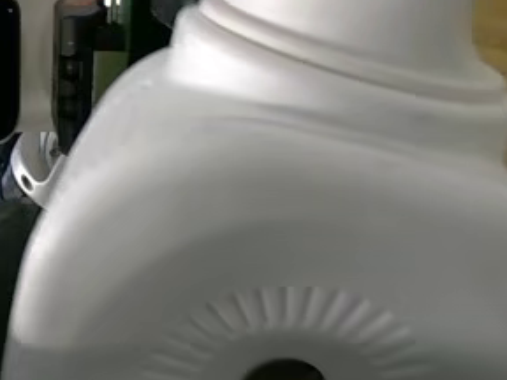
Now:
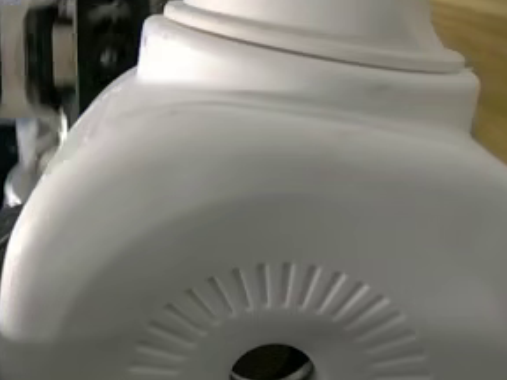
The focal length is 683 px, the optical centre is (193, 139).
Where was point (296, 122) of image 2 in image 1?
moved
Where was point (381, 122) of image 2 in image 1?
moved
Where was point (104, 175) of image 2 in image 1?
moved
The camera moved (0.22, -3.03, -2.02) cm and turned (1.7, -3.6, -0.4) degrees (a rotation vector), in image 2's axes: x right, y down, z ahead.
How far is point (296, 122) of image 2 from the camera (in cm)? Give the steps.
In image 1: it moved, so can't triangulate
Depth by eye ≈ 6.4 cm
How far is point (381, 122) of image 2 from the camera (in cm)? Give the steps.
In image 1: it moved, so can't triangulate
Depth by eye ≈ 6.6 cm
